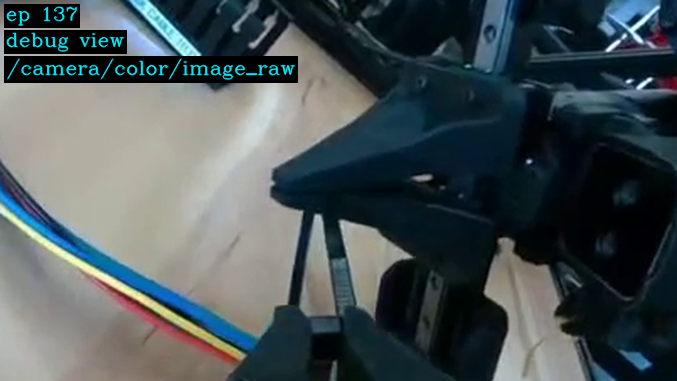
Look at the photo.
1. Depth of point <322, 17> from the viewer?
Approx. 505 mm.
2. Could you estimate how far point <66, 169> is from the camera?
Approx. 201 mm.
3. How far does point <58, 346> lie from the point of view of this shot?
Approx. 153 mm.
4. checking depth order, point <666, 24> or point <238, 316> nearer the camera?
Point <238, 316>.
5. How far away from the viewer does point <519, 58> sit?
Approx. 206 mm.
